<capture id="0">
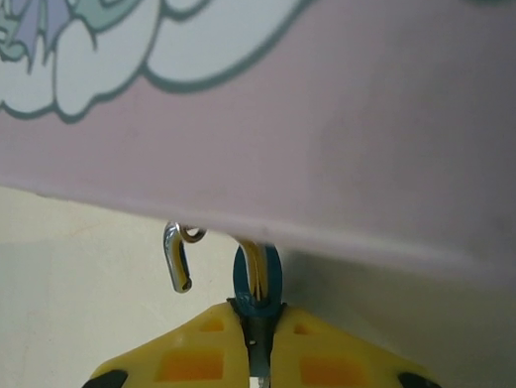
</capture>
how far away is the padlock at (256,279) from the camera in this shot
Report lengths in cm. 8.8 centimeters
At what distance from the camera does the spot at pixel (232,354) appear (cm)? 7.0 centimeters
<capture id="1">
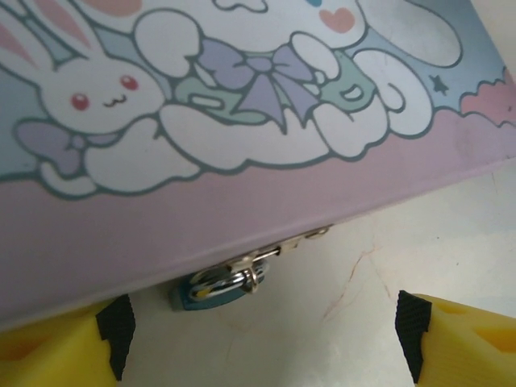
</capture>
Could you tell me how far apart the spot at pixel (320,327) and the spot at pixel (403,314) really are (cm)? 4.0 centimeters
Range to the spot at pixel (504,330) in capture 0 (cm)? 7.9 centimeters
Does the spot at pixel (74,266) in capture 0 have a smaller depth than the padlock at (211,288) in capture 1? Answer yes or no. no
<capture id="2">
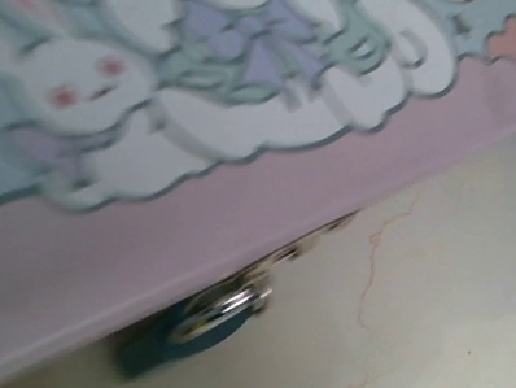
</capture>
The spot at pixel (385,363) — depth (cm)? 14.9 centimeters
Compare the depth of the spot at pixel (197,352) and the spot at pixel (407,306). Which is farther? the spot at pixel (407,306)
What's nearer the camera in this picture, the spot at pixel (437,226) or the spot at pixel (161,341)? the spot at pixel (161,341)
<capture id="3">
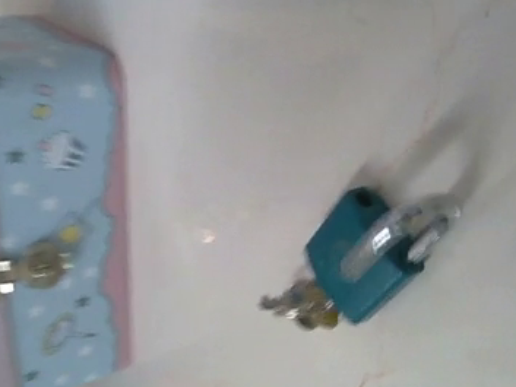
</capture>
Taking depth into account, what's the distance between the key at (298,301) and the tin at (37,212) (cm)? 12.8 centimeters
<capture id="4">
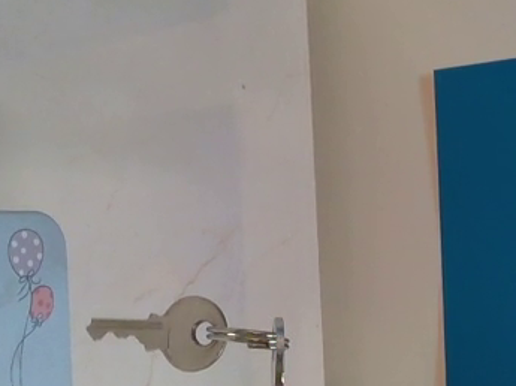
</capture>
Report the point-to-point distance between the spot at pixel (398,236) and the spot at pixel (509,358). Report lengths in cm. 17.4 centimeters
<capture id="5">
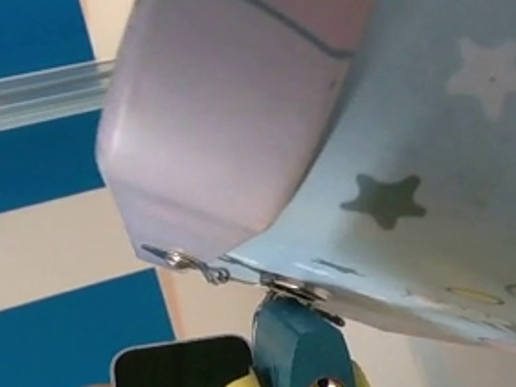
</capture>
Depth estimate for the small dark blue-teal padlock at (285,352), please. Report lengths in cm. 12.4 centimeters
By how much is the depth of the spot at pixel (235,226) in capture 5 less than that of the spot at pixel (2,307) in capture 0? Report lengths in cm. 15.3 centimeters
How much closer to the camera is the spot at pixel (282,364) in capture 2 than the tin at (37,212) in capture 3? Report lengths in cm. 10.5 centimeters
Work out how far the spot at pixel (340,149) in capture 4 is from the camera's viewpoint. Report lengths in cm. 68.7 centimeters
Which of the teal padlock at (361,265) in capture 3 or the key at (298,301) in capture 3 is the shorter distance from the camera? the teal padlock
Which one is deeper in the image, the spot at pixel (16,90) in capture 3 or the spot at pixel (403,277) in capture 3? the spot at pixel (16,90) in capture 3
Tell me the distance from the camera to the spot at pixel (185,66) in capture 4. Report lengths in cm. 44.0 centimeters
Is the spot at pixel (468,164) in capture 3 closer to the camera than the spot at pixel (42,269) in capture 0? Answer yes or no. yes
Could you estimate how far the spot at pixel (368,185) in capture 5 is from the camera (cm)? 7.9 centimeters
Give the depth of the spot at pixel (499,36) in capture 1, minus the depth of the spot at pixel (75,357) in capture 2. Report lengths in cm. 17.3 centimeters
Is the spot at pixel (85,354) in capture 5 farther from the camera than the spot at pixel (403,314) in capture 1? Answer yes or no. yes
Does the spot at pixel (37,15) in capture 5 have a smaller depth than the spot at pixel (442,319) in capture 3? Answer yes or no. no
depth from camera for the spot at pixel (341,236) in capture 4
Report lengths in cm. 68.4 centimeters
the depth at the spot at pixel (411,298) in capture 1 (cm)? 8.5 centimeters
